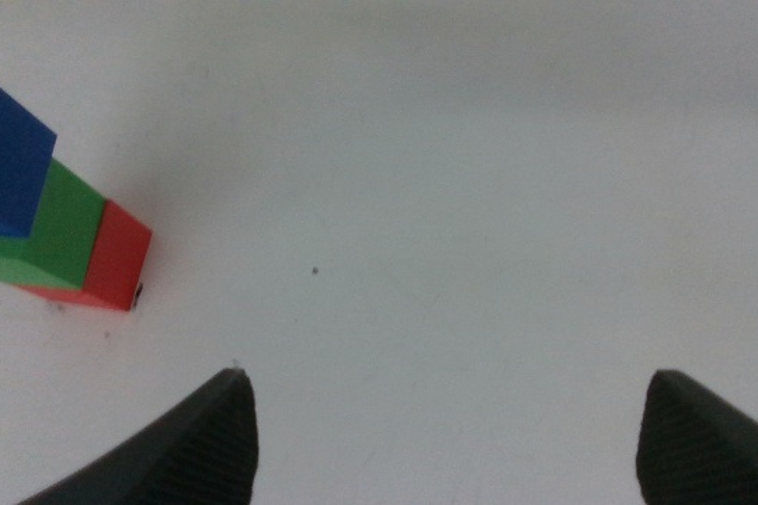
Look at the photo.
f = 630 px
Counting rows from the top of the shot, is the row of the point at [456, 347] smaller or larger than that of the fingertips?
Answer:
smaller
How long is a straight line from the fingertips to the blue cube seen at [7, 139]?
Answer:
23.3 cm
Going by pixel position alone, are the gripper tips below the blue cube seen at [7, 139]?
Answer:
yes
